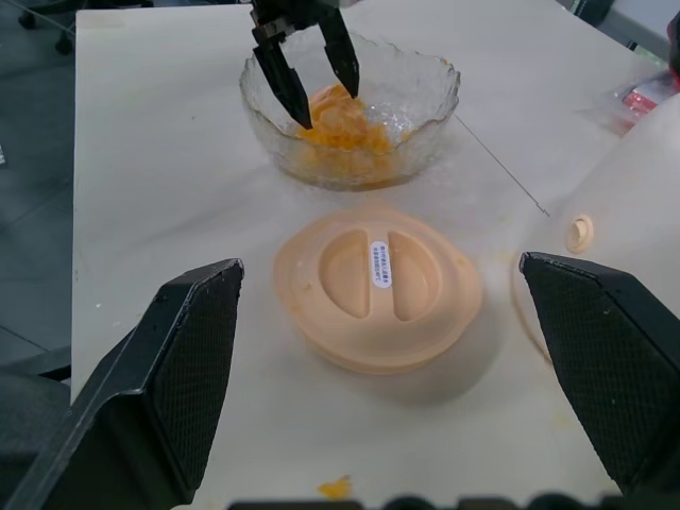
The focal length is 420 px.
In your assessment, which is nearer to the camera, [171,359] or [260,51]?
[171,359]

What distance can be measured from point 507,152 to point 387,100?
0.457 ft

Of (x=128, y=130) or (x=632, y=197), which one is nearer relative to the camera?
(x=632, y=197)

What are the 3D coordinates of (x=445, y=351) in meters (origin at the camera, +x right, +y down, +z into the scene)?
(0.070, 0.061, 0.267)

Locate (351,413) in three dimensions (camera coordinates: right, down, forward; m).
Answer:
(0.009, 0.091, 0.241)

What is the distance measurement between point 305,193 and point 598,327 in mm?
306

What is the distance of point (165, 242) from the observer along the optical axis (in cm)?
31.7

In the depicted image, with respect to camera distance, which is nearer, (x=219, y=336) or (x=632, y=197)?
(x=219, y=336)

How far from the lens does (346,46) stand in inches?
13.05

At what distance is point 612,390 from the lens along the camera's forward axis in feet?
0.233

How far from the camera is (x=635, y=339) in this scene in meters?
0.065

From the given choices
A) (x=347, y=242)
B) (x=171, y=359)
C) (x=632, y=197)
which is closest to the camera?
(x=171, y=359)

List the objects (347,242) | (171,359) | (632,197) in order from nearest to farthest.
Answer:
(171,359) < (632,197) < (347,242)

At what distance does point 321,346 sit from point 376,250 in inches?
3.28

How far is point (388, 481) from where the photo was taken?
22.1cm

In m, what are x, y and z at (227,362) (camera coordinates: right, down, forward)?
(-0.023, 0.022, 0.087)

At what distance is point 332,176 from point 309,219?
0.151 feet

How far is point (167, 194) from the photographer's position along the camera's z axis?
35.1 cm

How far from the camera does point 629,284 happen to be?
7.4 cm

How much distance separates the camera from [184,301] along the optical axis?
0.072 meters

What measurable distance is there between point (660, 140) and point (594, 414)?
0.182m

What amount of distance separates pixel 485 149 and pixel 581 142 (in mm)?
123

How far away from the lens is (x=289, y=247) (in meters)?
0.302
